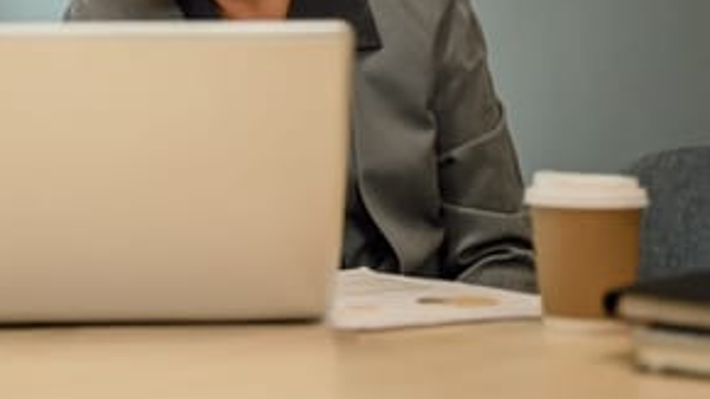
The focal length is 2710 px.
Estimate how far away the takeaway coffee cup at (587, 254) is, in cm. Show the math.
Opposite edges: (586, 173), (586, 320)
Real span ≈ 9.8 cm
Span in the image = 320 − 173 = 147 px
Depth = focal length × real span ÷ span in the image = 2710 × 9.8 ÷ 147 = 180.7 cm
